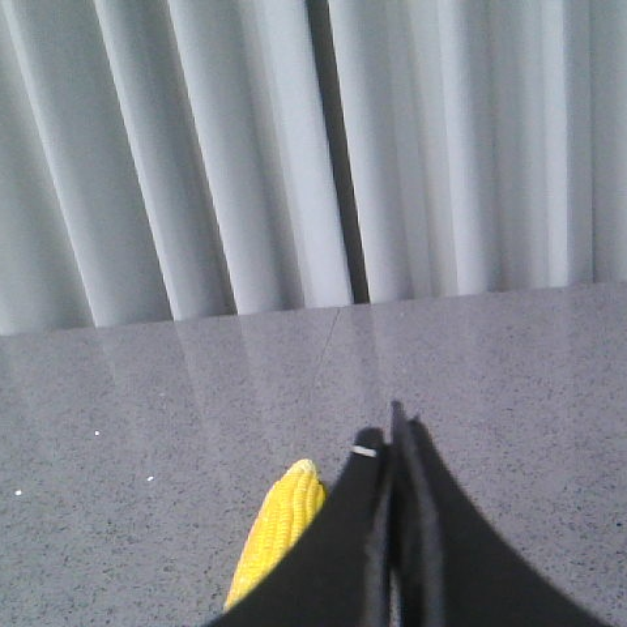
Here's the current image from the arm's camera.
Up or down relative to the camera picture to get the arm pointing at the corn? Down
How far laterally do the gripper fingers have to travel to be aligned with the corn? 2.6 inches left
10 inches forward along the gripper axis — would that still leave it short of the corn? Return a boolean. False
